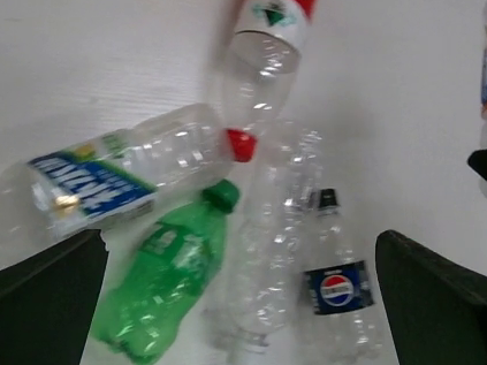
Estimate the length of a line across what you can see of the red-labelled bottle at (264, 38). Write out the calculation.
Physical size ≈ 6.0 cm
Edges: (235, 30), (301, 49)
Apparent size = √((301 − 235)² + (49 − 30)²) = 69 px
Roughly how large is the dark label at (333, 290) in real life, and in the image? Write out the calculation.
Physical size ≈ 5.2 cm
Edges: (310, 295), (368, 283)
Apparent size = √((368 − 310)² + (295 − 283)²) = 59 px
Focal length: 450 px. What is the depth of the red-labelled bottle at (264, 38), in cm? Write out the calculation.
Depth = focal length × physical size / apparent size = 450 × 6.0 / 69 = 39.1 cm
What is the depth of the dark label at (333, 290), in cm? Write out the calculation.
Depth = focal length × physical size / apparent size = 450 × 5.2 / 59 = 39.7 cm
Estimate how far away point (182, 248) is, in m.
0.330
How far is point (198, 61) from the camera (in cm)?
40.5
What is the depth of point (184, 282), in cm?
32.9
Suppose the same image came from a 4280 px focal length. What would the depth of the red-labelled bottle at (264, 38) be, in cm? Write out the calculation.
Depth = focal length × physical size / apparent size = 4280 × 6.0 / 69 = 372.2 cm
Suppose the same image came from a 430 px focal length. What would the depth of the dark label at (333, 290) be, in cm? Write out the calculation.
Depth = focal length × physical size / apparent size = 430 × 5.2 / 59 = 37.9 cm
